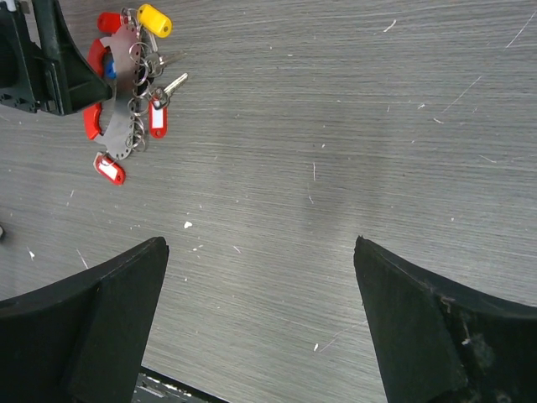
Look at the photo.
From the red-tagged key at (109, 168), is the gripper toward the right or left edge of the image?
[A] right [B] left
[A] right
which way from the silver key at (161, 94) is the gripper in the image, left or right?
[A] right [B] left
[A] right
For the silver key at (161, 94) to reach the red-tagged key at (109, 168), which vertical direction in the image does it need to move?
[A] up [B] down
[B] down
